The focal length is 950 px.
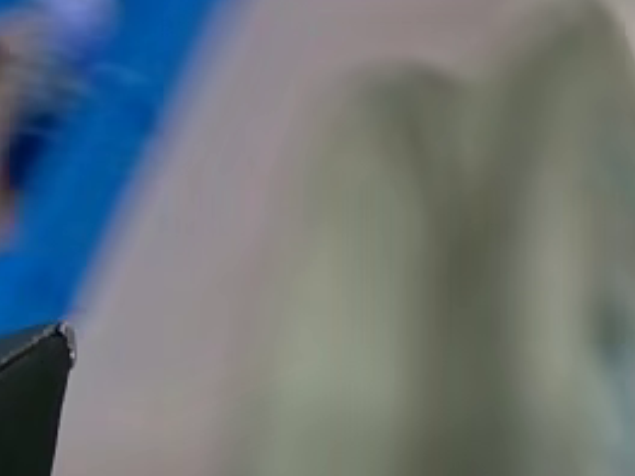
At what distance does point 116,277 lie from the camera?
46.3cm

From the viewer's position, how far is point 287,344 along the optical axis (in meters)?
0.382

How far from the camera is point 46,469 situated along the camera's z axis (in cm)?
9.2

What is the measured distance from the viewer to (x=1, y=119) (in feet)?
1.735

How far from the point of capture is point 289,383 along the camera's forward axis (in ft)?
1.205

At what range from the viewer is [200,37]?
0.566 meters

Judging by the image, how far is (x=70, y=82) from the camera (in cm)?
54.0

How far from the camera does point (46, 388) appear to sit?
0.093 m

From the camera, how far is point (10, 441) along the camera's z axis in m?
0.082
